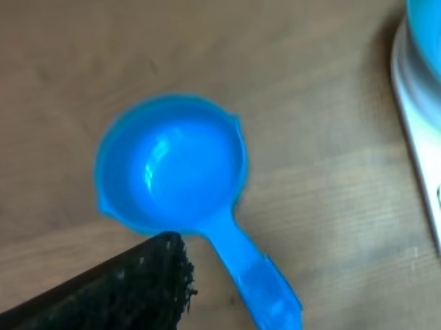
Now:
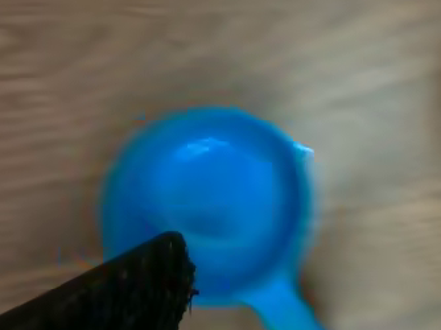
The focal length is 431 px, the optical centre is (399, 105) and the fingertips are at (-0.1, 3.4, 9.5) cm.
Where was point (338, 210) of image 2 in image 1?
[286, 179]
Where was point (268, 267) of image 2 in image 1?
[218, 204]
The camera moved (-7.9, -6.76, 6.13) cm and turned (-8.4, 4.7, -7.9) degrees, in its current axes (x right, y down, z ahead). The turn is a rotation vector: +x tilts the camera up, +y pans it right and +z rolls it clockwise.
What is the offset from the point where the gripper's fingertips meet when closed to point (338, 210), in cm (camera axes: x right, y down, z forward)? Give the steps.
Same point in image 1: (286, 179)
Lens distortion: small
Corrected for the turn = (286, 179) rotated by (8.4, -4.7, 7.9) degrees = (244, 98)
Parallax in y = 98 - 210 = -112 px
Pixels from centre = 98 - 105 = -7 px
Depth = (focal length * move down - pixels from centre * move ahead) / parallax = (431 * (-6.76) - (-7) * 6.13) / (-112) = (-2913.56 - (-42.91)) / (-112) = -2870.65 / (-112) = 25.6 cm
Right of the camera = (x - centre x) * depth / focal length = (338 - 399) * 25.6 / 431 = -3.6 cm
Down from the camera = (y - centre y) * depth / focal length = (210 - 105) * 25.6 / 431 = 6.2 cm
From the fingertips = (right, down, depth) - fingertips = (-3.6, 6.2, 25.6) - (-0.1, 3.4, 9.5) = (-3.5, 2.8, 16.1) cm
Is that point where the fingertips would close? no
